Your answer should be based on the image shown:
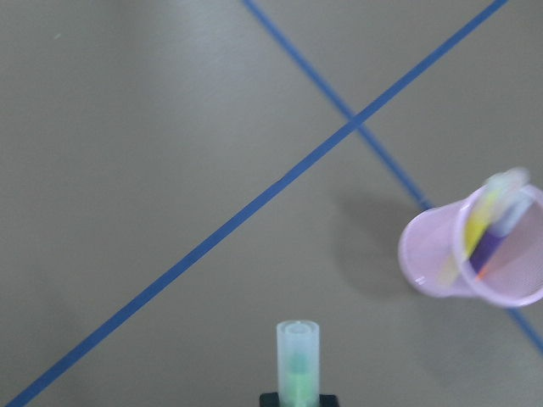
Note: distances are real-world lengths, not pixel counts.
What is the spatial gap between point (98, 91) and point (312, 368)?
35.2cm

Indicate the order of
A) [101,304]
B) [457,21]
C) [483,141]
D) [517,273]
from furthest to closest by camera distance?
[457,21] > [483,141] > [101,304] > [517,273]

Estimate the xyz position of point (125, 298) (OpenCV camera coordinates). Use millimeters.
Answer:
(-132, 85, 355)

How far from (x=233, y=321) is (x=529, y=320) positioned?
0.988 feet

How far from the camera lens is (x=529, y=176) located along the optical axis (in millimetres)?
439

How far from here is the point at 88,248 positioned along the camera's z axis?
36.0cm

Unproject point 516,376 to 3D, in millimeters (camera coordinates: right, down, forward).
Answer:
(242, 169, 387)

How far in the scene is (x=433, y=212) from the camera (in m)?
0.344

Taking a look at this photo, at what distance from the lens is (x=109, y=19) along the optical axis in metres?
0.410

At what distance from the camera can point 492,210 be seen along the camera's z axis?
0.950ft

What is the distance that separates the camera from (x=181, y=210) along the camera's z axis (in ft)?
1.243

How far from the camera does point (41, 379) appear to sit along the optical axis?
0.332 meters

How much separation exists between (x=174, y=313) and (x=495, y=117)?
0.409 m

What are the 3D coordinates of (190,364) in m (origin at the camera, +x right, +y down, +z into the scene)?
(-0.072, 0.142, 0.350)

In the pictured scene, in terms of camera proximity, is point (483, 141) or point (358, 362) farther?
point (483, 141)

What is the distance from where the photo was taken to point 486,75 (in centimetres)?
46.0

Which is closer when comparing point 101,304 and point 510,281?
point 510,281

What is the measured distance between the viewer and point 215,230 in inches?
14.93

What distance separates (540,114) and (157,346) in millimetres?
490

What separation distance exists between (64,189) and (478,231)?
1.186ft

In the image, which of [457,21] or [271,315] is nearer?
[271,315]

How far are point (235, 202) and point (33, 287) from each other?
0.195 m

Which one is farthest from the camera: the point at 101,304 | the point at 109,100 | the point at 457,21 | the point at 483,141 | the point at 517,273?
the point at 457,21
